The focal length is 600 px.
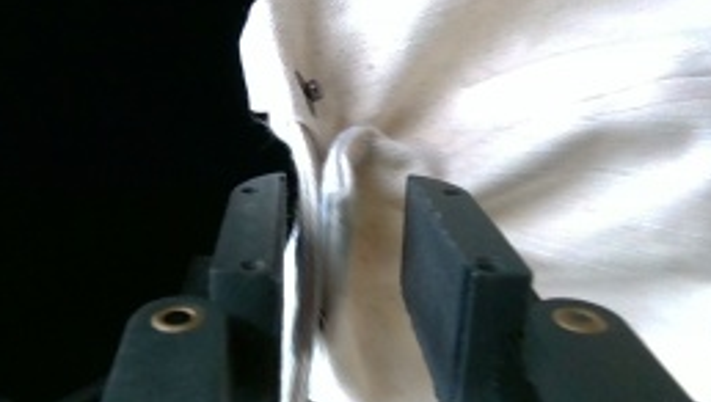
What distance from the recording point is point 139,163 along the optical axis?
1120 millimetres

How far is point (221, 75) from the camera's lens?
1195mm

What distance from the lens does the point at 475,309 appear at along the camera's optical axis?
73mm

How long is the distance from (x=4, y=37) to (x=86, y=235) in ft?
1.242

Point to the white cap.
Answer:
(604, 64)

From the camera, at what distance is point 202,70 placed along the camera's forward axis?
1170mm

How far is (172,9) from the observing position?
1.116 metres

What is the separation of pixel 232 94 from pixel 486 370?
1.195 m

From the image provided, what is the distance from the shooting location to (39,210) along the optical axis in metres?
1.024

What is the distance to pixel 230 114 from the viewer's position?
121.8cm

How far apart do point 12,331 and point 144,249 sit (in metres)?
0.276

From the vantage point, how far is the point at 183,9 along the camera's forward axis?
1.130m

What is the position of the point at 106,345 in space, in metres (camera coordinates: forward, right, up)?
(1.129, -0.486, -0.282)

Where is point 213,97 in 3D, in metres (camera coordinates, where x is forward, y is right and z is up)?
(1.191, -0.289, 0.210)
